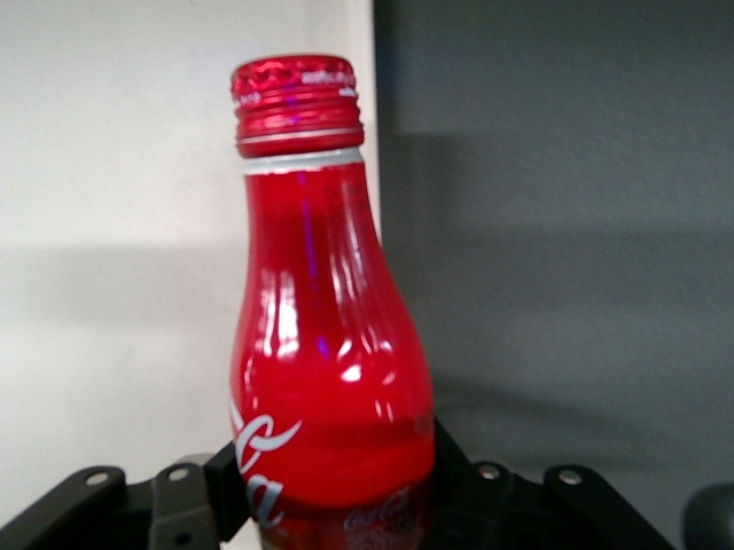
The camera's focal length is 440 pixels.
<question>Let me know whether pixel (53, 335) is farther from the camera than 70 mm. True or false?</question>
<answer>true</answer>
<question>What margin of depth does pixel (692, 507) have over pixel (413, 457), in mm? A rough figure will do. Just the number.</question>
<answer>70</answer>
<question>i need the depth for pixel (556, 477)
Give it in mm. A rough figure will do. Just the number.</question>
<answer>99</answer>
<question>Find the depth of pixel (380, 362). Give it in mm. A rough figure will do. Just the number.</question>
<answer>101</answer>
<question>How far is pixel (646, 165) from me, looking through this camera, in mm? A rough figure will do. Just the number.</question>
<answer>160</answer>
